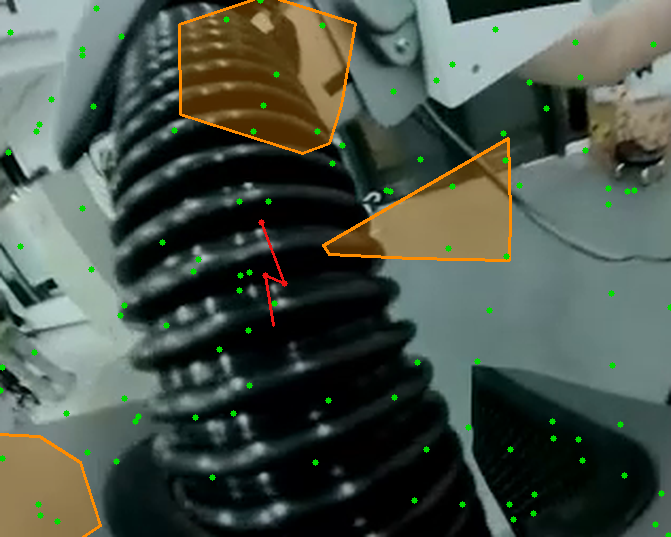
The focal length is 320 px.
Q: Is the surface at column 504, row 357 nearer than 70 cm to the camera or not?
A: No
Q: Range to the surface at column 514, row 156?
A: 232 cm
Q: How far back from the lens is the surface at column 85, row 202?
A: 266 cm
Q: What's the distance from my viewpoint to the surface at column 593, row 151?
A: 195 cm
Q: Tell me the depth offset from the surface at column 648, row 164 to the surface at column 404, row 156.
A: 111 cm
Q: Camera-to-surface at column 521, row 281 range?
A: 149 cm
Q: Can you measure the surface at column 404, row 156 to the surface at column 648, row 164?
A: 182 cm
